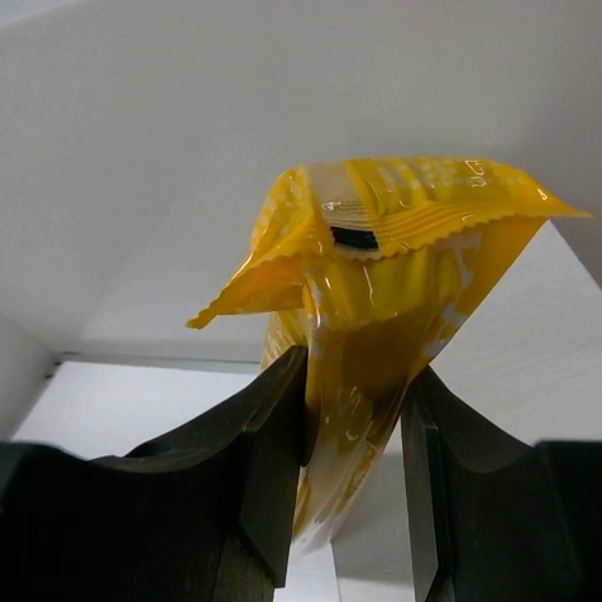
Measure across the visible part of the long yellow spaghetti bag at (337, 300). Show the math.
Real span ≈ 4.8 cm
Endpoints: (253, 234), (423, 368)
Span in pixels = sqrt((423 - 253)^2 + (368 - 234)^2) = 216 px
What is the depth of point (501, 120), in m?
0.398
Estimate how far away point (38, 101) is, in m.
0.490
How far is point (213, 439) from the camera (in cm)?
7.7
